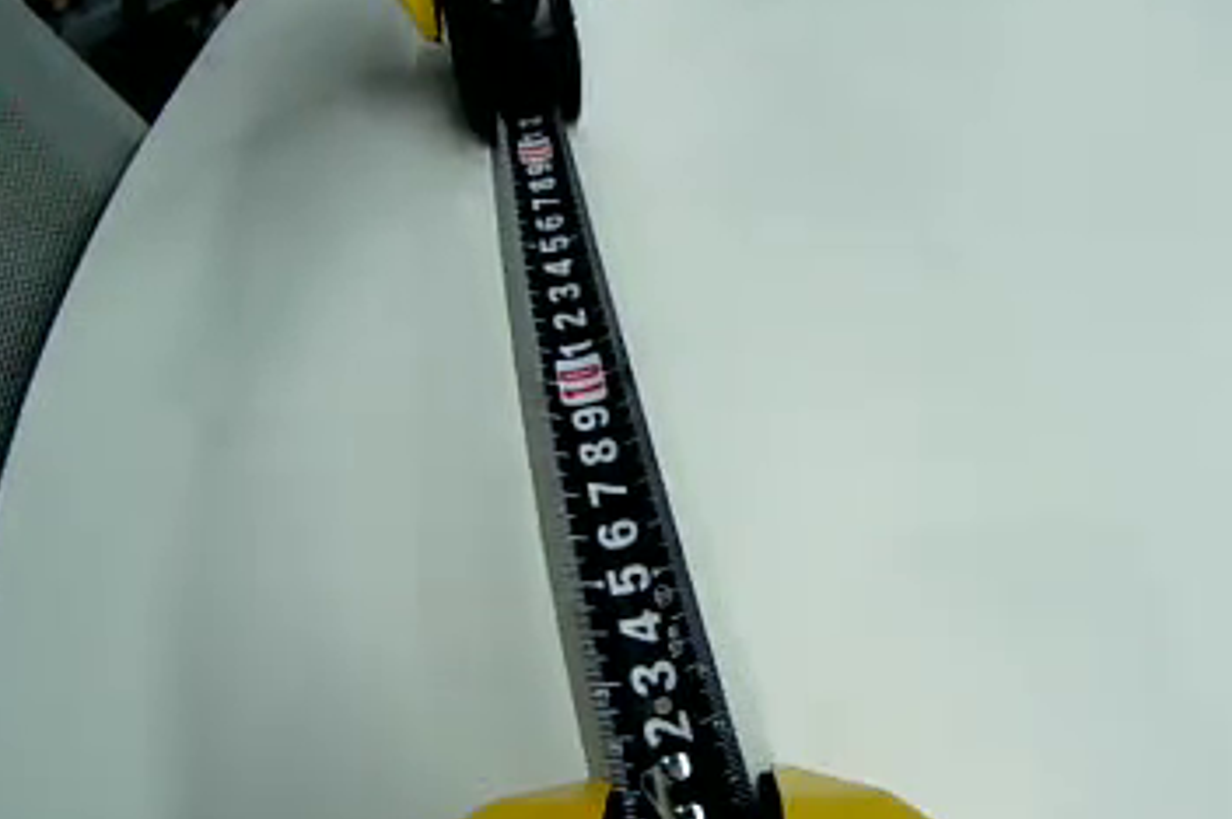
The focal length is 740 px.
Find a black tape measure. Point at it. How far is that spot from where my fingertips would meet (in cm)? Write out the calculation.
Where the fingertips would meet: at (689, 771), depth ≈ 12.5 cm
Black tape measure: at (635, 642), depth ≈ 13.1 cm
Ahead = object depth - fingertip depth = 13.1 - 12.5 = 0.6 cm
Right of the fingertips ≈ -1.0 cm
Down from the fingertips ≈ -2.4 cm
Straight-line distance = √(ahead² + right² + down²) = √(0.6² + (-1.0)² + (-2.4)²) = 2.7 cm
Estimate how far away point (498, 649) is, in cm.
14.6
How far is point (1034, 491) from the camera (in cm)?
16.0
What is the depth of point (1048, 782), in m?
0.122
